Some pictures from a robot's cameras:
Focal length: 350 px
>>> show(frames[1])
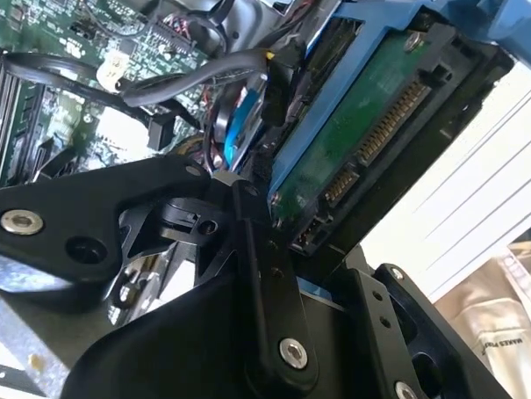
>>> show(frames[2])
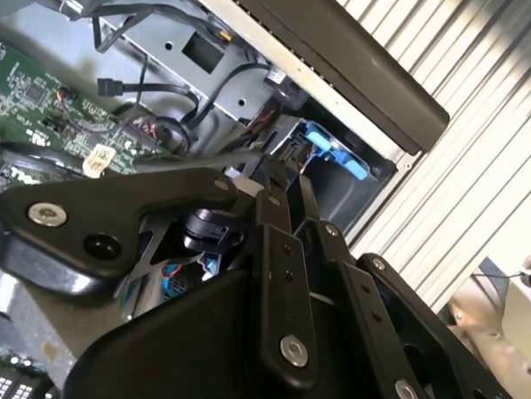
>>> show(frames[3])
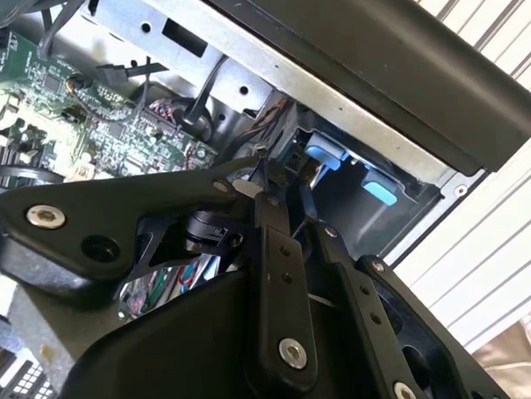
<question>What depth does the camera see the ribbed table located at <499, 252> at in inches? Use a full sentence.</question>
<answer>Looking through the camera, the ribbed table located at <499, 252> is about 13.7 inches away.</answer>
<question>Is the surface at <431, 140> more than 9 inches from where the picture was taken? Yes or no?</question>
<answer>No</answer>
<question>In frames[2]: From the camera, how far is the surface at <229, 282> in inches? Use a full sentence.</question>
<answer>Measured from the camera, the surface at <229, 282> is 3.3 inches away.</answer>
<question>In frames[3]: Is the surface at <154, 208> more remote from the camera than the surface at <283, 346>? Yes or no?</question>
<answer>Yes</answer>
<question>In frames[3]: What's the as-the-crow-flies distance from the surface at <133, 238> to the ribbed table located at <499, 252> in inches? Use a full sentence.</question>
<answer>The actual distance between the surface at <133, 238> and the ribbed table located at <499, 252> is close to 15.2 inches.</answer>
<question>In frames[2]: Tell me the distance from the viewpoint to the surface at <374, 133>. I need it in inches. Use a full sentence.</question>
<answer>The range from the camera to the surface at <374, 133> is 7.9 inches.</answer>
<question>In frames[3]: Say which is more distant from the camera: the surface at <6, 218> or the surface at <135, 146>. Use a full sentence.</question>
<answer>From the camera's viewpoint, the farther of the surface at <6, 218> and the surface at <135, 146> is the surface at <135, 146>.</answer>
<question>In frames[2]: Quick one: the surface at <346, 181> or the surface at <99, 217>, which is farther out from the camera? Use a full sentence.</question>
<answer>Measured from the camera, the farther of the surface at <99, 217> and the surface at <346, 181> is the surface at <346, 181>.</answer>
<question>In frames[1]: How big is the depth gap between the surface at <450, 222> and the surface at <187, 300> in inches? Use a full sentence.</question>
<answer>The surface at <450, 222> is farther from the camera than the surface at <187, 300> by 13.0 inches.</answer>
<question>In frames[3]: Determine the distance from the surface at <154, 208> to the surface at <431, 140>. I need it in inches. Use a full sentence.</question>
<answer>Taking depth into account, the surface at <154, 208> and the surface at <431, 140> are 4.1 inches apart.</answer>
